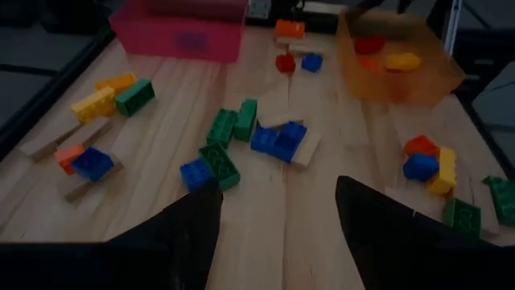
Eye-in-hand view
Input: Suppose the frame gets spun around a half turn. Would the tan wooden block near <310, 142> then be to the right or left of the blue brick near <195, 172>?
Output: Left
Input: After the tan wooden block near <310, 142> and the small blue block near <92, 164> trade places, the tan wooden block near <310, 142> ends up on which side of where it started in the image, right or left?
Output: Left
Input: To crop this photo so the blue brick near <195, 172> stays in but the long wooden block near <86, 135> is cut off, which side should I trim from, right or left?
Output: Left
